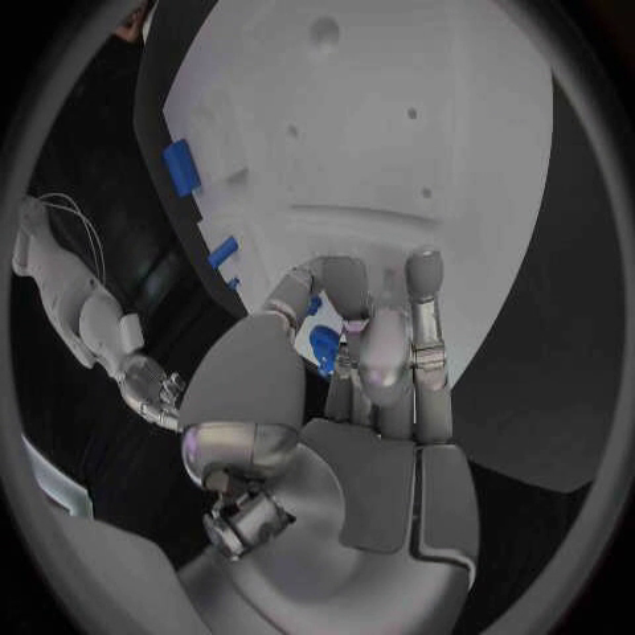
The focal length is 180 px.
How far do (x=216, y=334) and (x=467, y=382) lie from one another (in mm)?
1170

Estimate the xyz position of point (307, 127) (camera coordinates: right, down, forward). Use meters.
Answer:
(-0.007, -0.085, 0.080)

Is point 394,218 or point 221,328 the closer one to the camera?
point 394,218

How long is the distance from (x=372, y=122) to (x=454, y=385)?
7.37 inches

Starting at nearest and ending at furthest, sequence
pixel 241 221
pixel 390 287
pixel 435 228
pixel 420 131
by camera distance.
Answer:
pixel 420 131 < pixel 435 228 < pixel 390 287 < pixel 241 221

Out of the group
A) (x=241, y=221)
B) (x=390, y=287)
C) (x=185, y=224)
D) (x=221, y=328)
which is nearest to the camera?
(x=390, y=287)

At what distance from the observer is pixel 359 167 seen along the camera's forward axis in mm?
80

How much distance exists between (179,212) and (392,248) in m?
0.46

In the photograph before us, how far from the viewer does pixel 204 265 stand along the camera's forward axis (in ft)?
1.36

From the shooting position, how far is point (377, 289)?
0.392 feet

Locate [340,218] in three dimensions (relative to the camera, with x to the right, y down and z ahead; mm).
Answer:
(14, -52, 113)

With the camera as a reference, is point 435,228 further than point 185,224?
No

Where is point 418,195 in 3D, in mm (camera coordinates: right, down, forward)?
(48, -47, 72)

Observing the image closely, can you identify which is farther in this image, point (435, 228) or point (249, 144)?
point (249, 144)

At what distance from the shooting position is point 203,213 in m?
0.23

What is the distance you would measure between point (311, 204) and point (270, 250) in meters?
0.09

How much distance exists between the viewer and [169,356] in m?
0.93

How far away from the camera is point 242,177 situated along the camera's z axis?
0.14 m

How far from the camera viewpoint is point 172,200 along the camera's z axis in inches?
12.03

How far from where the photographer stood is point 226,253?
183mm

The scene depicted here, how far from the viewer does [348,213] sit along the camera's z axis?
0.11m

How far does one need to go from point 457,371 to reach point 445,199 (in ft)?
0.39

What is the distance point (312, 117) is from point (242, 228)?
4.86 inches
